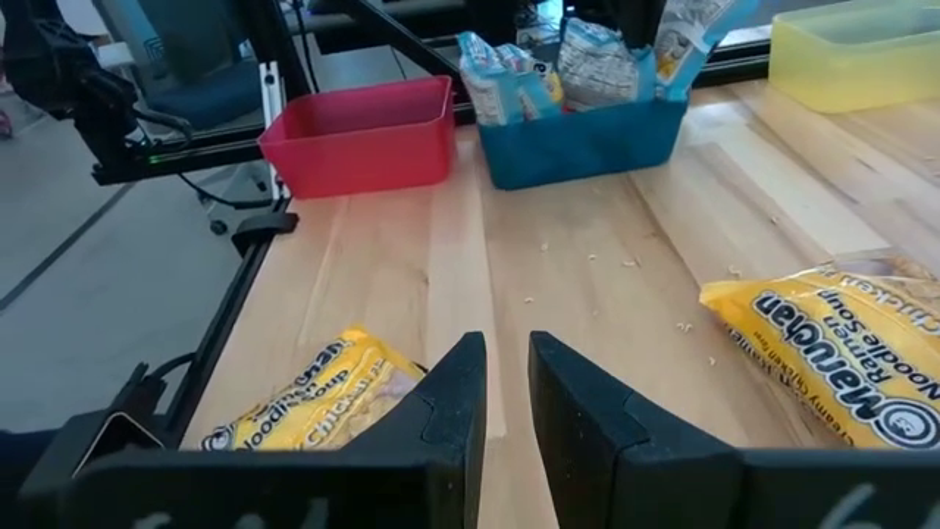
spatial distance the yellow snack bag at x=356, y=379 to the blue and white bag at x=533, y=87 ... 284 mm.
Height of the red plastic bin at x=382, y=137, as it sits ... 65 mm.
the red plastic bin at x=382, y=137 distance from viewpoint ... 442 mm.
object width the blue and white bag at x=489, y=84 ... 42 mm.
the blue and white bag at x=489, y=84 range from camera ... 396 mm.
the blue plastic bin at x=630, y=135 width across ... 58 mm.
